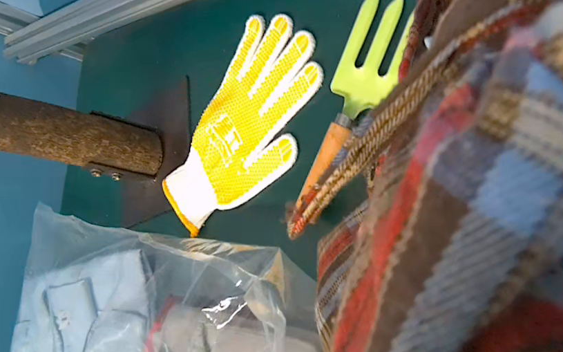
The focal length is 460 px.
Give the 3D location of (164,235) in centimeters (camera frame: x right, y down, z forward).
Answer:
(-13.2, 6.5, 56.8)

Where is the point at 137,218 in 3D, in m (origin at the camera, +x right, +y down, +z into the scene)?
(-0.176, 0.050, 0.617)

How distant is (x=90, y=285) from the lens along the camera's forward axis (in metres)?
0.60

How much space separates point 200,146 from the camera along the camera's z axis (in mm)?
539

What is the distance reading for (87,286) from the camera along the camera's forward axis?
60.8cm

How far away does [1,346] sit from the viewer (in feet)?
2.55

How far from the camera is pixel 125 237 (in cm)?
58.5

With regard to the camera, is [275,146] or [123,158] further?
[123,158]

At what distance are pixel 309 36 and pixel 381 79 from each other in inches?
4.07

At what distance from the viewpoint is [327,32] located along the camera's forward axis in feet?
1.44

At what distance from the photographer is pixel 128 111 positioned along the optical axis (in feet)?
2.24

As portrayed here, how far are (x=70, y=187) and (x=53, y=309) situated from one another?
0.20 m

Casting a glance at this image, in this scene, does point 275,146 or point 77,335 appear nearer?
point 275,146

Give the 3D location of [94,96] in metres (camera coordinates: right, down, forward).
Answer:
(-0.277, -0.111, 0.765)

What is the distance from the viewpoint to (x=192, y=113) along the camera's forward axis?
57.4 centimetres

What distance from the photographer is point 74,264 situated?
642mm

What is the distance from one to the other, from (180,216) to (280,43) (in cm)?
20.7

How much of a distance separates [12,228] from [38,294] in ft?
0.48

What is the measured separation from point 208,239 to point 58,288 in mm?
268

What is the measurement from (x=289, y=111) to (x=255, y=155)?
0.06 meters
